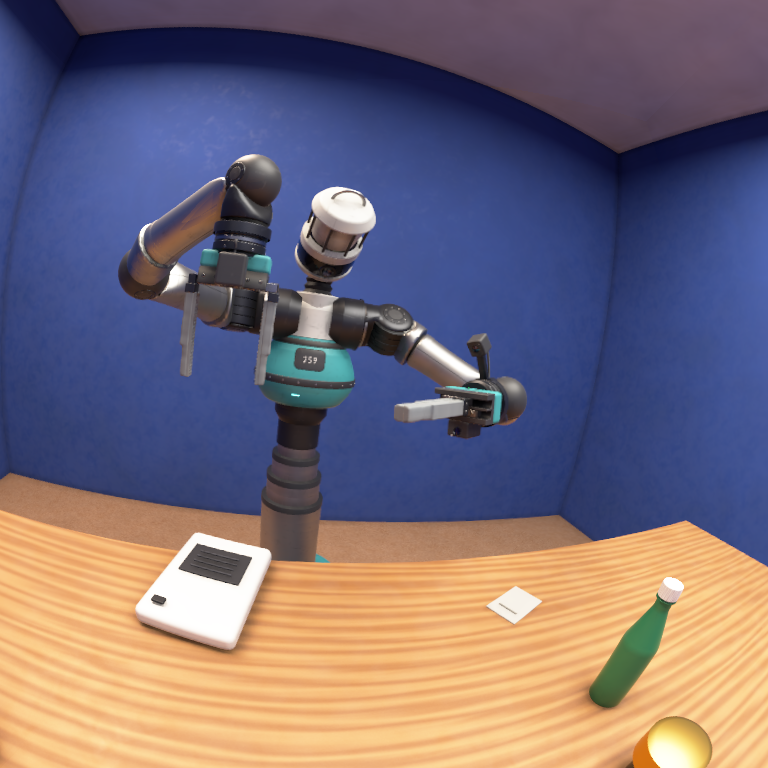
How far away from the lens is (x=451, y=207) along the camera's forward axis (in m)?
1.913

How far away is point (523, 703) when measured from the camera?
0.315 metres

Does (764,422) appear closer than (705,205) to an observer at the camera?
Yes

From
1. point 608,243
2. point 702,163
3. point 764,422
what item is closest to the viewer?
point 764,422

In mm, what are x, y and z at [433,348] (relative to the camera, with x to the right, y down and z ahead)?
(110, -79, 854)

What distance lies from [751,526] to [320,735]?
2.000 metres

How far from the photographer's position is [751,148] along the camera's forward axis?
3.624 ft

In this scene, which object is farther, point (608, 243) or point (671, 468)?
point (608, 243)

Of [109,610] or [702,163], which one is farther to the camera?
[702,163]

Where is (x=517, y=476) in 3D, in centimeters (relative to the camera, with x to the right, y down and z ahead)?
(85.8, 59.5, 234.8)

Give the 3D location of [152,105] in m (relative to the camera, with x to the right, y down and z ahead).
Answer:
(-1.209, -1.454, 1.402)

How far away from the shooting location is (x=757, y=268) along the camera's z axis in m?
1.212

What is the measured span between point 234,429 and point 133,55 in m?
2.234

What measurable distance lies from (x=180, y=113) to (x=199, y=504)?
2083mm

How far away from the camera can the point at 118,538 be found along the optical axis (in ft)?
4.646

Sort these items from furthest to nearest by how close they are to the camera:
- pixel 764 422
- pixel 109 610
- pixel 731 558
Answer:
pixel 764 422 > pixel 731 558 > pixel 109 610

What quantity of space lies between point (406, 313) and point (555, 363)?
1707 millimetres

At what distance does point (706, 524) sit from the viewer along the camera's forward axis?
54.82 inches

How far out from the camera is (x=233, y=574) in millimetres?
444

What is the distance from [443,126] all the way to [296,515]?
2.047 m

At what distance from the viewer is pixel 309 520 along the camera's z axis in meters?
0.905

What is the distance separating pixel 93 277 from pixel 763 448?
10.926ft

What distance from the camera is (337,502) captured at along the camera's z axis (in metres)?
2.070
